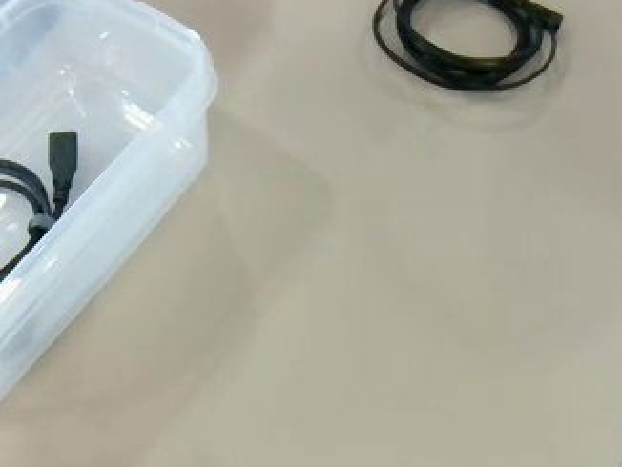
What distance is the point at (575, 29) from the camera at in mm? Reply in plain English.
From the lens, the point at (575, 29) is about 593 millimeters away.
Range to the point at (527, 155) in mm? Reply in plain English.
The point at (527, 155) lies at roughly 531 millimeters from the camera.
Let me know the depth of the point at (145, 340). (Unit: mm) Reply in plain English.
The point at (145, 340) lies at roughly 470 millimeters from the camera.
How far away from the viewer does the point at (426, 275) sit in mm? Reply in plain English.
The point at (426, 275) lies at roughly 486 millimeters from the camera.
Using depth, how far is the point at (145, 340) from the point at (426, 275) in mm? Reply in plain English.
The direct distance between the point at (145, 340) and the point at (426, 275) works out to 203 millimeters.
